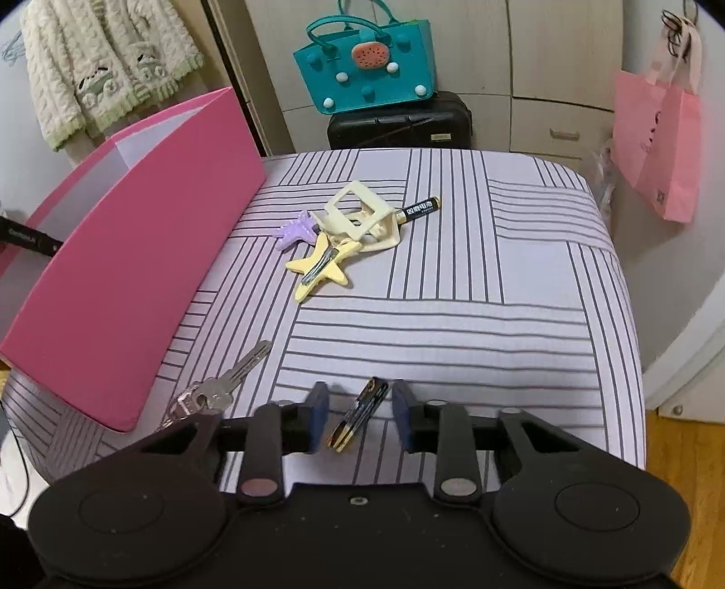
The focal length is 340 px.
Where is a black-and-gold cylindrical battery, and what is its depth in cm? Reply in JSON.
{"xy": [360, 415], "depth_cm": 16.1}
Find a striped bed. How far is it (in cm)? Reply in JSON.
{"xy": [453, 317], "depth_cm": 19.2}
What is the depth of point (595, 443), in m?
0.131
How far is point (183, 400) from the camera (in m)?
0.183
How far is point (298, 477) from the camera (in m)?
0.154
